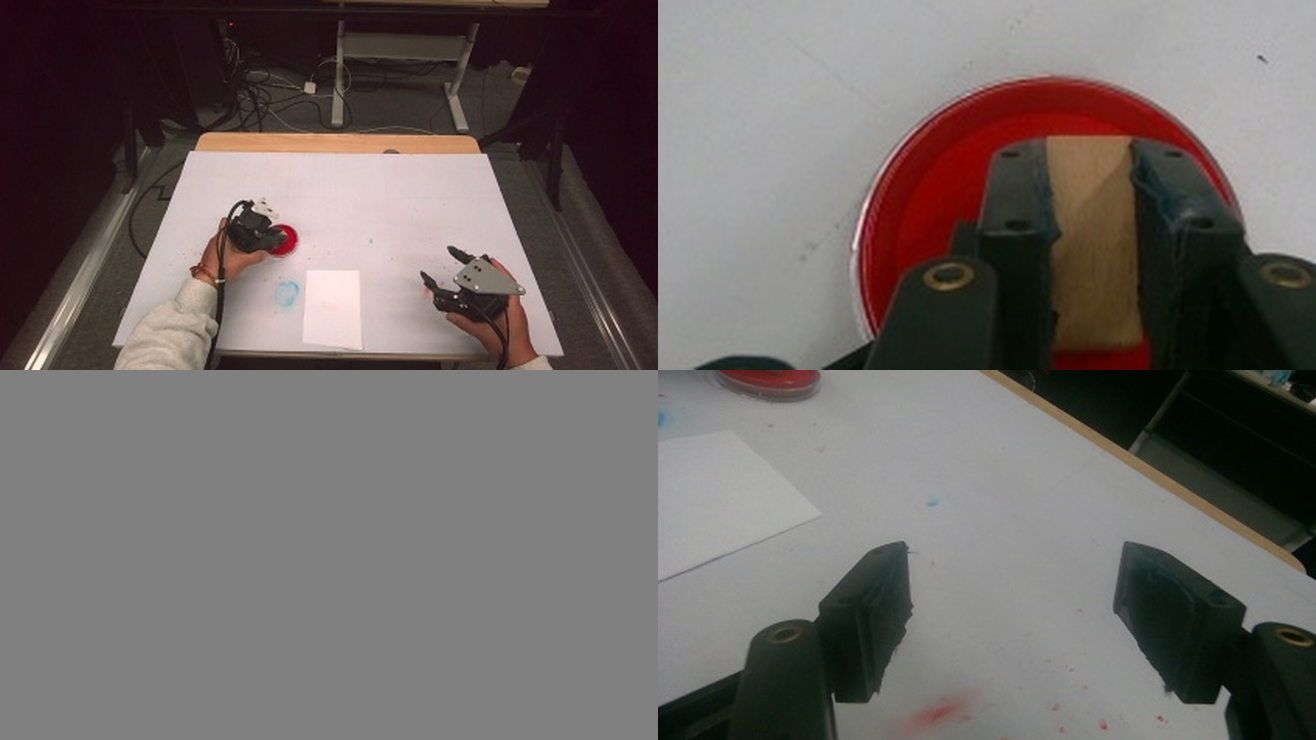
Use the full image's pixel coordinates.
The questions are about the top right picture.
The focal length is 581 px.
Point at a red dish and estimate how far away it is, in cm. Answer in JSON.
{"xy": [931, 174], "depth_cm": 12.1}
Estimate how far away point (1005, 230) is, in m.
0.080
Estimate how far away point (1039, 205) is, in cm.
8.6
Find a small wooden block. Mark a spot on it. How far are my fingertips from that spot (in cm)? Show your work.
Where the fingertips would meet: at (1083, 204), depth ≈ 10.8 cm
Small wooden block: at (1093, 240), depth ≈ 9.9 cm
Forward = object depth − fingertip depth = 9.9 − 10.8 = -0.9 cm
Right of the fingertips ≈ 0.1 cm
Down from the fingertips ≈ 0.7 cm
Distance = √(forward² + right² + down²) = √((-0.9)² + 0.1² + 0.7²) = 1.1 cm
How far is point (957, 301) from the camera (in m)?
0.071
